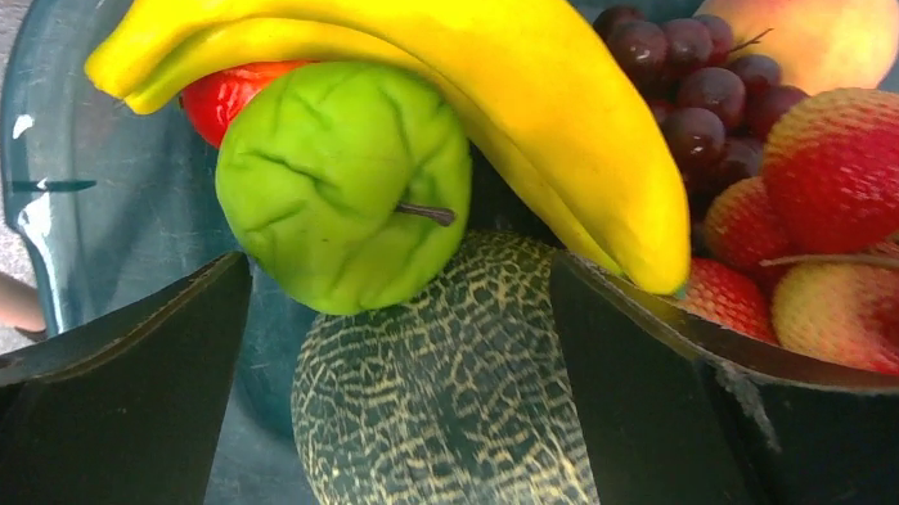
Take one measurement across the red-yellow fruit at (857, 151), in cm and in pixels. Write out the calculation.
True span ≈ 3.8 cm
Edge pixels: (857, 89), (857, 249)
Span in the image = 249 - 89 = 160 px
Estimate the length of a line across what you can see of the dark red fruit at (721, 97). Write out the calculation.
True span ≈ 2.1 cm
Edge pixels: (684, 79), (744, 108)
Span in the image = √((744 - 684)² + (108 - 79)²) = 67 px
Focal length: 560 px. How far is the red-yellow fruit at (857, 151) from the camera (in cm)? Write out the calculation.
Distance = focal length · true span / span in the image = 560 · 3.8 / 160 = 13.3 cm
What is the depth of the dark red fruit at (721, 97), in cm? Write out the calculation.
Distance = focal length · true span / span in the image = 560 · 2.1 / 67 = 17.6 cm
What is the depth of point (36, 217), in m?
0.14
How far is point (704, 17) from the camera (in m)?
0.20
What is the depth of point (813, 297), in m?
0.13
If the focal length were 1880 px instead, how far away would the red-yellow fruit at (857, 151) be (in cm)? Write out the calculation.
Distance = focal length · true span / span in the image = 1880 · 3.8 / 160 = 44.6 cm
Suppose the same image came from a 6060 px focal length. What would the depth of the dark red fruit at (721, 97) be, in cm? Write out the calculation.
Distance = focal length · true span / span in the image = 6060 · 2.1 / 67 = 189.9 cm
